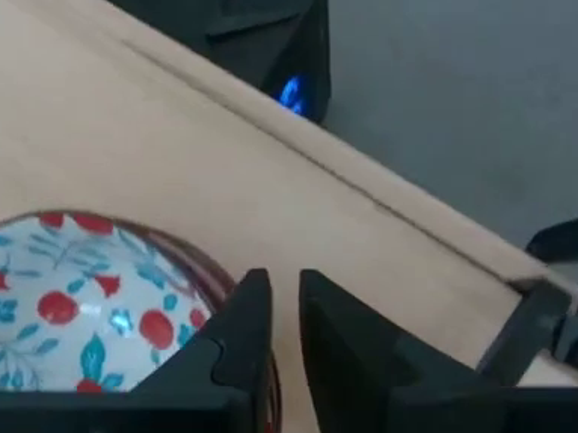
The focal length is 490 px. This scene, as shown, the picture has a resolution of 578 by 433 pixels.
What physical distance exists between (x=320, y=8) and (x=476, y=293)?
2.027ft

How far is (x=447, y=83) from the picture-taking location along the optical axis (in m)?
1.200

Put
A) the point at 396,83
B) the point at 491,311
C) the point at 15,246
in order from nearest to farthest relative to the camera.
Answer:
the point at 15,246, the point at 491,311, the point at 396,83

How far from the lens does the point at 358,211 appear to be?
21.2 centimetres

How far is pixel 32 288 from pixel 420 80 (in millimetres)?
1180

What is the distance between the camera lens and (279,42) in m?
0.657

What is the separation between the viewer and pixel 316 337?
0.089 metres

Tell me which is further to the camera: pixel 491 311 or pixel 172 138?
pixel 172 138

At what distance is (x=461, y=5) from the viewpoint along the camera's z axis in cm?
122.7

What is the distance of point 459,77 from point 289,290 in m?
1.128

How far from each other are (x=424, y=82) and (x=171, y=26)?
29.67 inches

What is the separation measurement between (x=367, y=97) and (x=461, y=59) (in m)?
0.236

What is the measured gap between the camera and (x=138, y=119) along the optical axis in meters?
0.228

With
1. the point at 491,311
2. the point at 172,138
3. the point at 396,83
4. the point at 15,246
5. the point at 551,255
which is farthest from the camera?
the point at 396,83

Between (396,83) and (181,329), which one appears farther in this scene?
(396,83)

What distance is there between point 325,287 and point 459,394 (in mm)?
50

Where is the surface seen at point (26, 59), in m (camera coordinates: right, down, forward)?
(-0.136, -0.081, 0.238)

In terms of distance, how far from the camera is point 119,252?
5.85 inches

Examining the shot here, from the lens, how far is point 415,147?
1183mm

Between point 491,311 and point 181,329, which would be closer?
point 181,329

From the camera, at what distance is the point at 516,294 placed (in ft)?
0.664

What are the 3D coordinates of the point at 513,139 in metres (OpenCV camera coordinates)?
(0.509, -0.177, 1.172)

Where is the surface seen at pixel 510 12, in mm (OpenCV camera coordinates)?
(526, -488, 1215)
